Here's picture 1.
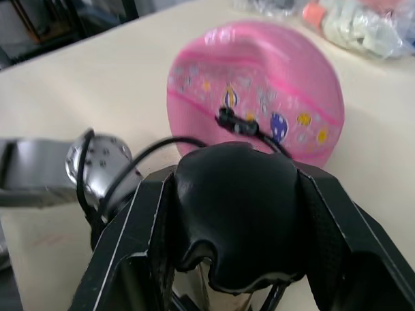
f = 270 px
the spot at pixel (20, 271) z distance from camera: 10.7 inches.
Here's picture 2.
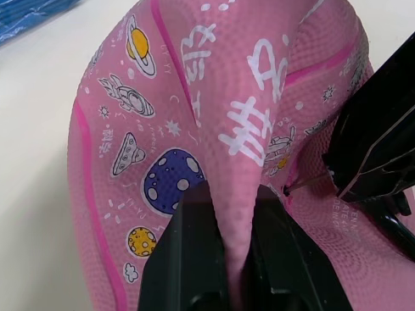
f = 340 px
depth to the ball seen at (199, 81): 2.9 inches.
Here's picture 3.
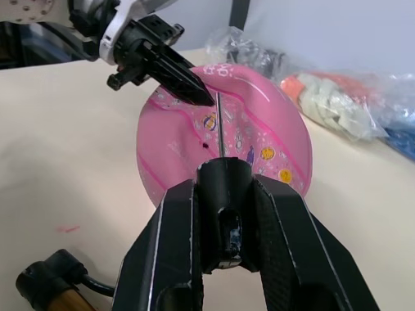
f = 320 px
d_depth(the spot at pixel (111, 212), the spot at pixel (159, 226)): 10.7 inches.
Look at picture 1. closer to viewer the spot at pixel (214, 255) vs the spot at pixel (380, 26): The spot at pixel (214, 255).
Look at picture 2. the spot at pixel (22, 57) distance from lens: 14.7 inches.
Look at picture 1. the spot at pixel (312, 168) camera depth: 3.2 inches.
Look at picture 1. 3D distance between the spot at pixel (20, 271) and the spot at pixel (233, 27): 12.9 inches.
